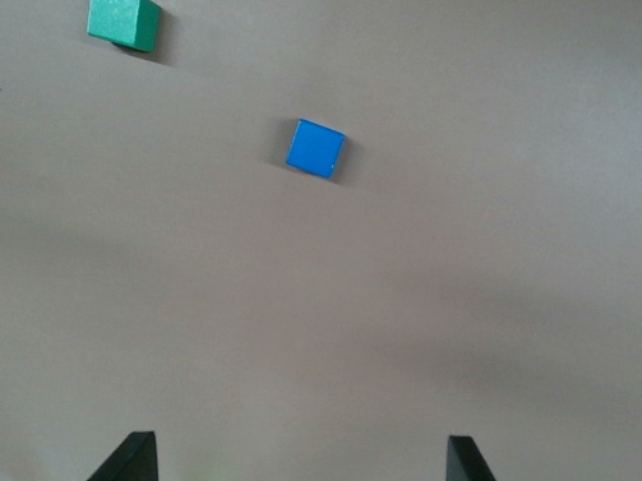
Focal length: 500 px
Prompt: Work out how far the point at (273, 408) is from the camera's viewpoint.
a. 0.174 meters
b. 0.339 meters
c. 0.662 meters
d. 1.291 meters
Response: c

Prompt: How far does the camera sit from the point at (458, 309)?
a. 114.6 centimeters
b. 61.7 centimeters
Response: b

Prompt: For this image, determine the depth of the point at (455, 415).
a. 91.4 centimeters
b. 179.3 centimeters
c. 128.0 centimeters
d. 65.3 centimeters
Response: d

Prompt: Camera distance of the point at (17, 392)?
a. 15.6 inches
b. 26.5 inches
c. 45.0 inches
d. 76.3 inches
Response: b

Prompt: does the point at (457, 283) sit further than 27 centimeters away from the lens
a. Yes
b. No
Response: a

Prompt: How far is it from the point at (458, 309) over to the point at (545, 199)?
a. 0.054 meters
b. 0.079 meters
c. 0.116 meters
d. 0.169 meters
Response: d

